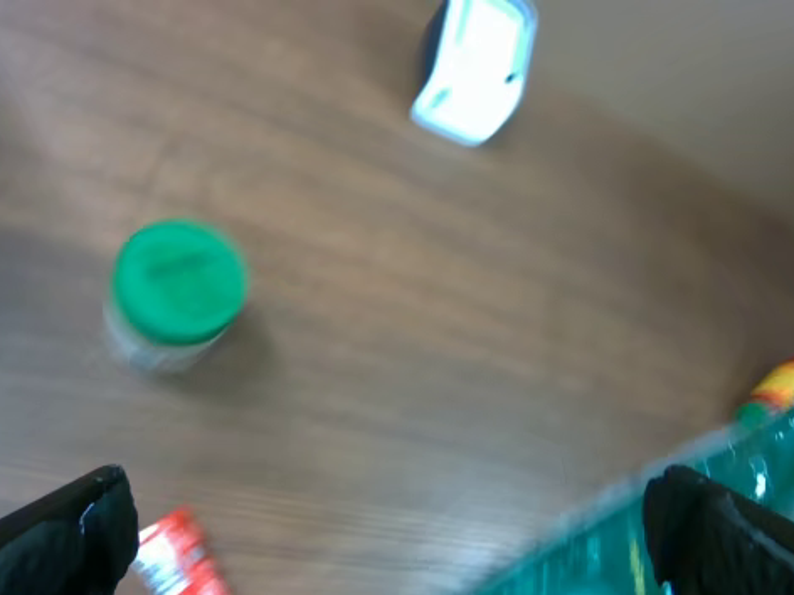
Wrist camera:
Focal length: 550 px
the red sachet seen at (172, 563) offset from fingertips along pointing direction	5 inches.
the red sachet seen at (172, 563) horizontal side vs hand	Left.
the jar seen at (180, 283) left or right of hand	Left.
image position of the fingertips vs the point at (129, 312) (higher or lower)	Lower.
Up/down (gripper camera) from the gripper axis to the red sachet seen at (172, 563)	Down.
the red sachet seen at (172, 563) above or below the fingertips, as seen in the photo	Below.
